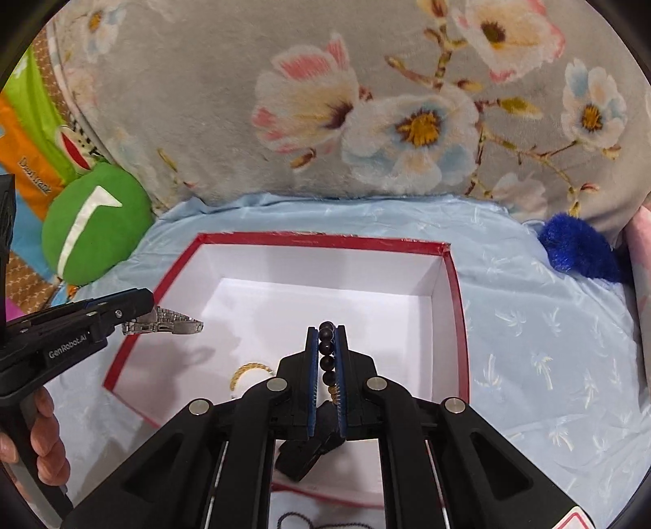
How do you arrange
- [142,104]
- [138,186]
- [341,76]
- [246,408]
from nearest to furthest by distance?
1. [246,408]
2. [341,76]
3. [142,104]
4. [138,186]

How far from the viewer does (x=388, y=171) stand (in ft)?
1.255

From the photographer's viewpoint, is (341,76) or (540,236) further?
(540,236)

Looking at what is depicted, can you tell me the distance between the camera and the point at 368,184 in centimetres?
41.6

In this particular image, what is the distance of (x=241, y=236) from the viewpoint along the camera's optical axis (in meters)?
0.307

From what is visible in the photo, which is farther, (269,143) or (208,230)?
(208,230)

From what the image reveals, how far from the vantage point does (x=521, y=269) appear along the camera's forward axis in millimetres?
287

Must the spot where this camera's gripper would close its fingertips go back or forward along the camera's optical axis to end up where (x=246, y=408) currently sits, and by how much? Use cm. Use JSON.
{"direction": "back", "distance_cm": 6.4}

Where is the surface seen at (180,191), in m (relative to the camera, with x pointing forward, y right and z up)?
(0.478, -0.332, 0.187)

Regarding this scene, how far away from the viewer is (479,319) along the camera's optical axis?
276 millimetres

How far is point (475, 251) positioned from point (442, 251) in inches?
4.40

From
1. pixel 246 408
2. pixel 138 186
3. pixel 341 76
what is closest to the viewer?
pixel 246 408

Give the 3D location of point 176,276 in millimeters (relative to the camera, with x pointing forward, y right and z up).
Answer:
(285, -195, -3)

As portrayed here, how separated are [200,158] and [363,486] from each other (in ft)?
1.804

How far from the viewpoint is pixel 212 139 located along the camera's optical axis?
368 millimetres

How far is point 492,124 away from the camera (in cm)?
25.8

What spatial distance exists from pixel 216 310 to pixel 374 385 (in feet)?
1.032

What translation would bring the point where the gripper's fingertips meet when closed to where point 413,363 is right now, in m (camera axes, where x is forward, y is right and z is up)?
(0.122, 0.093, -0.061)

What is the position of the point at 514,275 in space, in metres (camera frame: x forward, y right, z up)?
(0.288, 0.268, -0.003)

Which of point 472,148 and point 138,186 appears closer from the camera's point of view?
point 472,148

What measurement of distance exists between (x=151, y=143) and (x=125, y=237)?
9.83 inches

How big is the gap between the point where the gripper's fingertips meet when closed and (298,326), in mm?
181

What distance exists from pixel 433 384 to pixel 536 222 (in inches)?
14.60

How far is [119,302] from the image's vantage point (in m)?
0.123

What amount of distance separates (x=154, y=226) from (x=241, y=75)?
1.392ft

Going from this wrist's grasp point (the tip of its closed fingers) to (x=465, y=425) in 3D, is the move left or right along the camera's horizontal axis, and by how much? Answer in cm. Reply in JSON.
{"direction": "right", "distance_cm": 3.9}

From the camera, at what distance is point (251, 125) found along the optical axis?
1.128 ft
